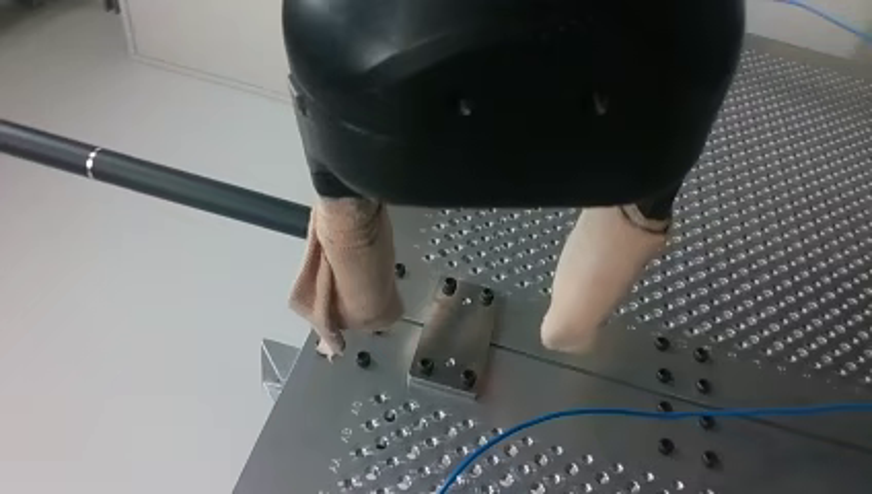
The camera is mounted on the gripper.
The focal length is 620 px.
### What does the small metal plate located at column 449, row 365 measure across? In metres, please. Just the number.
0.049

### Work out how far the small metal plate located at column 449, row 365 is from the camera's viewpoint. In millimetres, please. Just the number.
436

